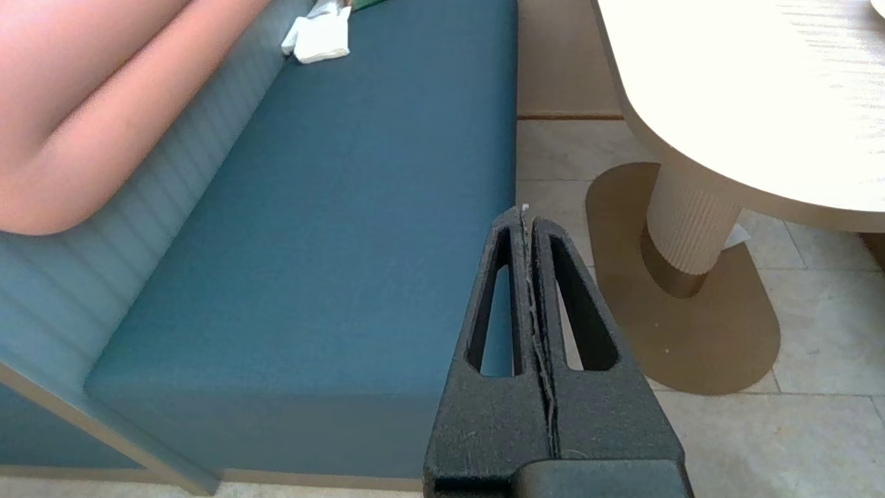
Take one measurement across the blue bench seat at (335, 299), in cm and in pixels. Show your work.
Physical size ≈ 110.1 cm
Edges: (223, 476), (516, 16)
Apparent size = √((516 - 223)² + (476 - 16)²) = 545 px
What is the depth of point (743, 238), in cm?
130.3
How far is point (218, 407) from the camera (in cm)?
55.6
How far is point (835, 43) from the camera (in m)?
0.475
